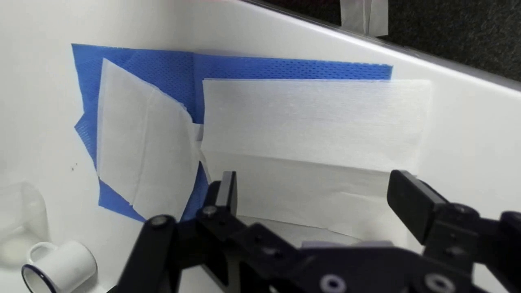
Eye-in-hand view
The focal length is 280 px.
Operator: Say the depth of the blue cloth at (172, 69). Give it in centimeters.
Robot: That's 30.2 centimeters.
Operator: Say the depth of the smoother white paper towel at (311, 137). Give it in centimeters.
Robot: That's 26.1 centimeters.
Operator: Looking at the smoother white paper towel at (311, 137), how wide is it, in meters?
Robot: Probably around 0.201 meters.
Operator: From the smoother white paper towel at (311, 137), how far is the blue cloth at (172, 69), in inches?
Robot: Approximately 6.5 inches.
